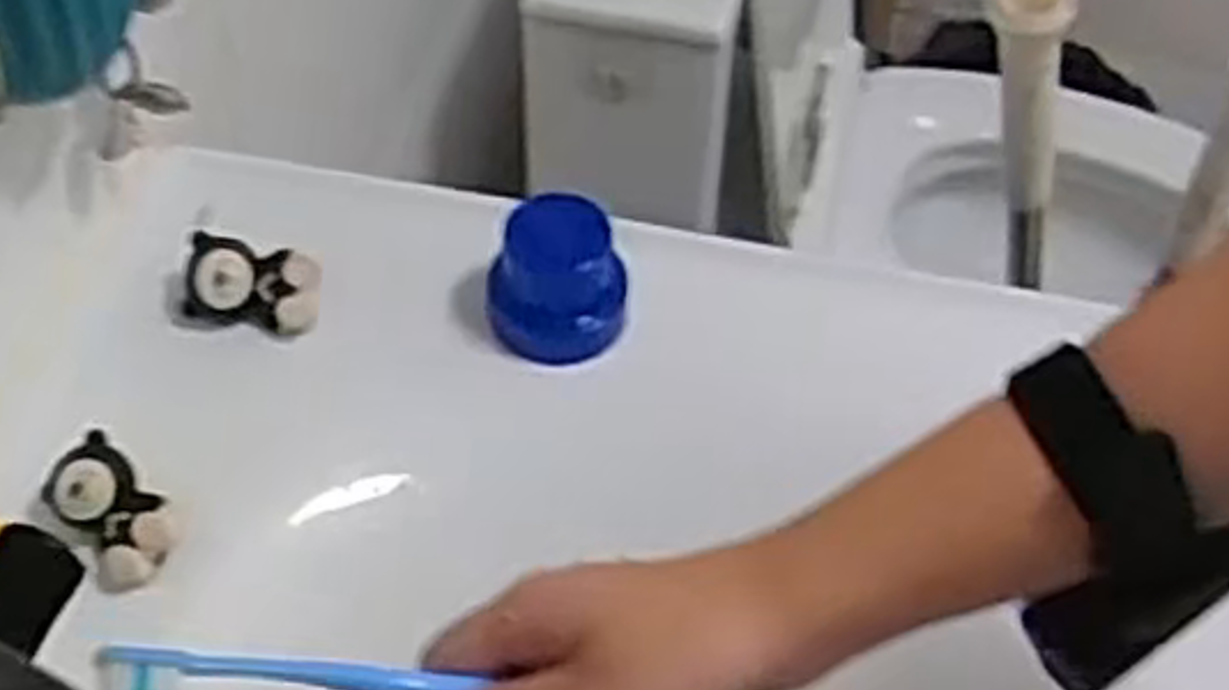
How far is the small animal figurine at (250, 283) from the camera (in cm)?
67.4
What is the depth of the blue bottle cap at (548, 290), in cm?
66.8
